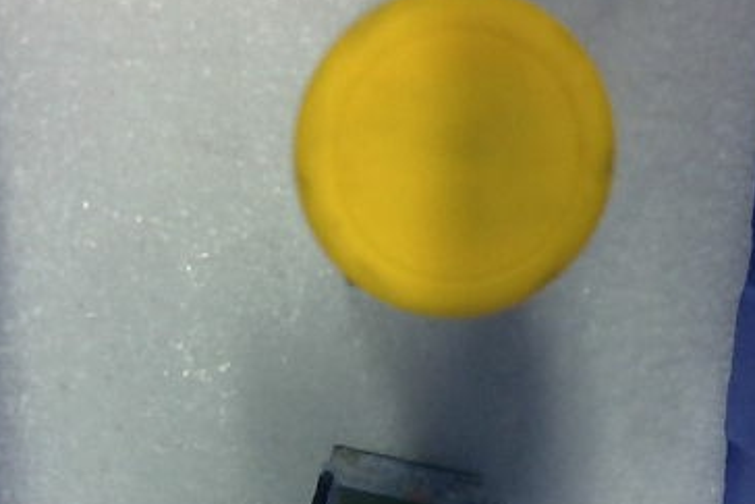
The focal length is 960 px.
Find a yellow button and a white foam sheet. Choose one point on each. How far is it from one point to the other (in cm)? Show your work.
Yellow button: at (455, 129), depth ≈ 11.2 cm
White foam sheet: at (146, 349), depth ≈ 19.2 cm
Difference in the image plane ≈ 6.1 cm
Depth difference = 19.2 - 11.2 = 8.0 cm
Straight-line distance = √(difference in the image plane² + depth difference²) = √(6.1² + 8.0²) = 10.1 cm
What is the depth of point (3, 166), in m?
0.18
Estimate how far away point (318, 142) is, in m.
0.11
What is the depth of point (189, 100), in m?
0.18
